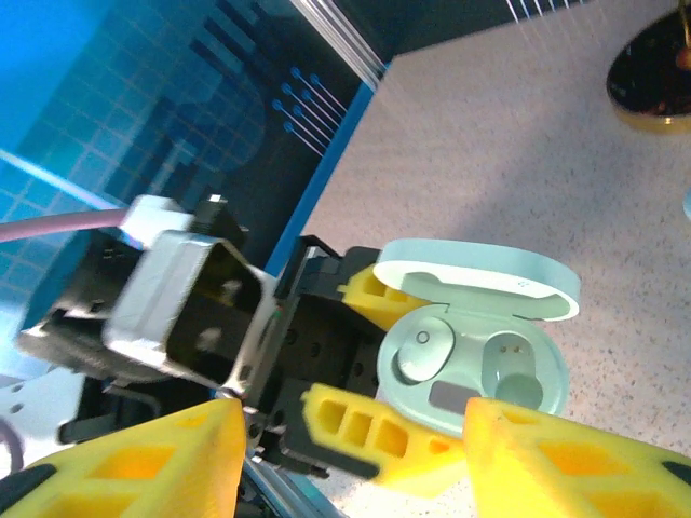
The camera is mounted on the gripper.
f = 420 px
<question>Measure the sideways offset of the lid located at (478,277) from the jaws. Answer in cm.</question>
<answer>Right by 3.6 centimetres</answer>
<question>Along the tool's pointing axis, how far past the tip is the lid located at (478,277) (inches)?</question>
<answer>1.5 inches</answer>
